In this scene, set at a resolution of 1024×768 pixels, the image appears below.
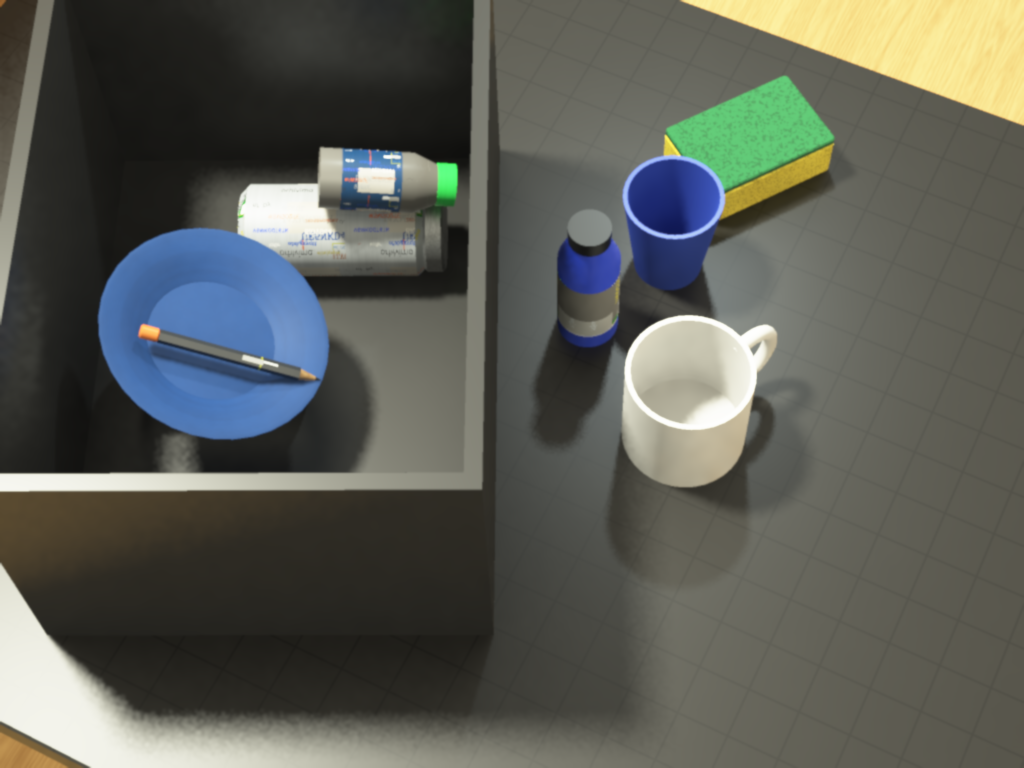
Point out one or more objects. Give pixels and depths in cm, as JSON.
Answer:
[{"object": "jar", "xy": [342, 234], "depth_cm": 132.7}, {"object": "pencil", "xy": [224, 353], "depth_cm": 123.3}]

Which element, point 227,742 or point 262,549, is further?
point 227,742

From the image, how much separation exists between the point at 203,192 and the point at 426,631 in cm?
40.2

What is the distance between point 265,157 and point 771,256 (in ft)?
1.291

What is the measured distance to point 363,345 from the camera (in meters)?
1.350

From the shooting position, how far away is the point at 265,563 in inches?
44.94

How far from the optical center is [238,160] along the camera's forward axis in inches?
56.45

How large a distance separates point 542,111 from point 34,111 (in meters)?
0.425

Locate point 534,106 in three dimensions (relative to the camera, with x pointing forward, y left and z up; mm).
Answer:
(1457, -18, 217)

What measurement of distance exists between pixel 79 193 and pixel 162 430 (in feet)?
0.577

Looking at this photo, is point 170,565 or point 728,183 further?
point 728,183

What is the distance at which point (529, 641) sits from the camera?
4.062ft

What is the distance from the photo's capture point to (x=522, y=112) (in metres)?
1.454

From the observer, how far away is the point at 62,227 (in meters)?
1.252

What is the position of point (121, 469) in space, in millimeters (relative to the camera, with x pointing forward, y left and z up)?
(1305, 274, -60)

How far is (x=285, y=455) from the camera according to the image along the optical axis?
1.307 metres

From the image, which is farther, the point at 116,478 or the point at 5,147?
the point at 5,147

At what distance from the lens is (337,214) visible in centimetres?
132.7
